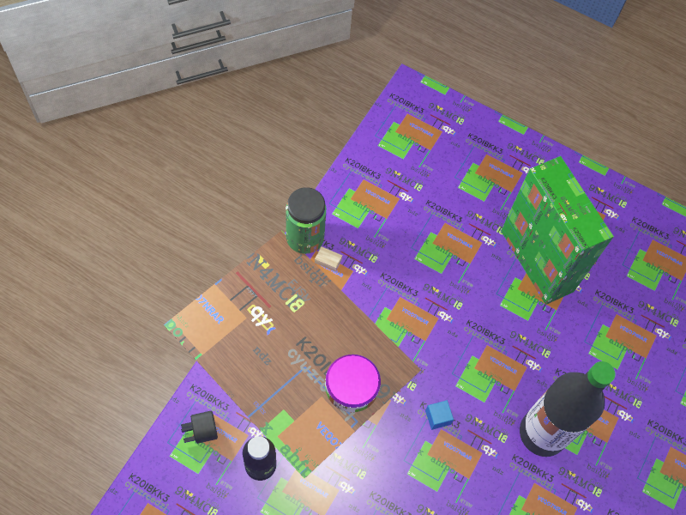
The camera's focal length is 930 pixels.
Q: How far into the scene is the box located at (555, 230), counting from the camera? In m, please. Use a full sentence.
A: From the viewpoint of this photo, the box located at (555, 230) is 1.40 m away.
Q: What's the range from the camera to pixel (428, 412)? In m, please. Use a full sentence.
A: The range from the camera to pixel (428, 412) is 1.42 m.
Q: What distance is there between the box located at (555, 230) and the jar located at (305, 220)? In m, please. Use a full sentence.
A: The distance separating the box located at (555, 230) and the jar located at (305, 220) is roughly 0.38 m.
